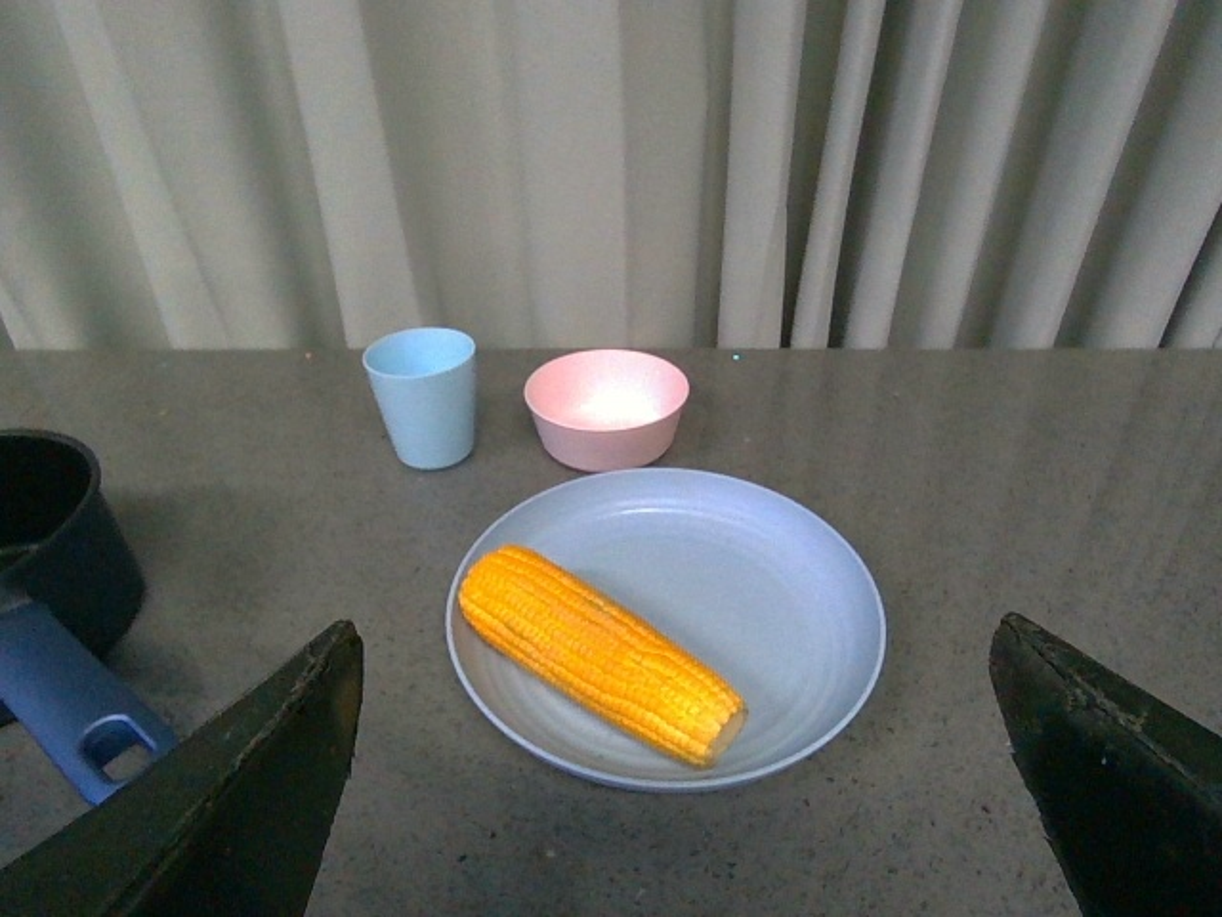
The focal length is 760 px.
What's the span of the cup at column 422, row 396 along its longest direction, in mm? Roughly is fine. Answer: 103 millimeters.
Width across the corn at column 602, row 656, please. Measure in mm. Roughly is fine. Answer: 49 millimeters.
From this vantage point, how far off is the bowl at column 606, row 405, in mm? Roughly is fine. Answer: 613 millimeters.
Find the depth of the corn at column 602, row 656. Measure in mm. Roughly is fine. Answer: 354 millimeters.
